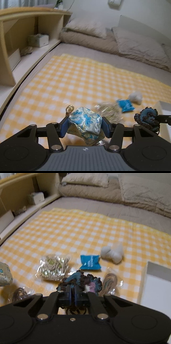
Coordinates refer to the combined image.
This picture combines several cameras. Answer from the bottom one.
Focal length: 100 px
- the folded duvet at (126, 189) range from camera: 528 millimeters
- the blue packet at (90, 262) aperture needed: 53 millimeters
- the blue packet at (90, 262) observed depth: 297 millimeters
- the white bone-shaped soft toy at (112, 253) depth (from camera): 290 millimeters
